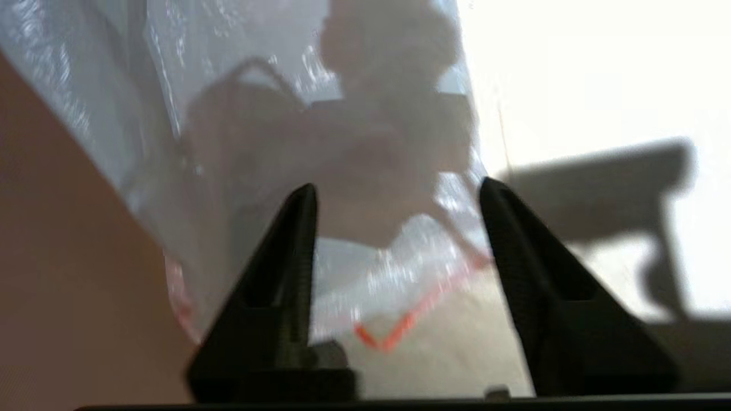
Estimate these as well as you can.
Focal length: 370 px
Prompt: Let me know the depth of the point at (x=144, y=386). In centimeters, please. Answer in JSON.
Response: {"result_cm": 32.5}

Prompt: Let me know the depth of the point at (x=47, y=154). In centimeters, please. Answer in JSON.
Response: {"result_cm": 28.2}

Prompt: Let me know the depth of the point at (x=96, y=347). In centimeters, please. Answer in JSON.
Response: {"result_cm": 29.1}

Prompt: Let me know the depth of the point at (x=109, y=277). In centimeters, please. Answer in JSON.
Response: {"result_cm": 31.2}

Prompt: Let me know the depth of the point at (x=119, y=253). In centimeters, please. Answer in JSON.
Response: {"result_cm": 32.5}

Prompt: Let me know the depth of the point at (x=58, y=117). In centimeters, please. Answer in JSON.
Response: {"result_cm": 29.6}

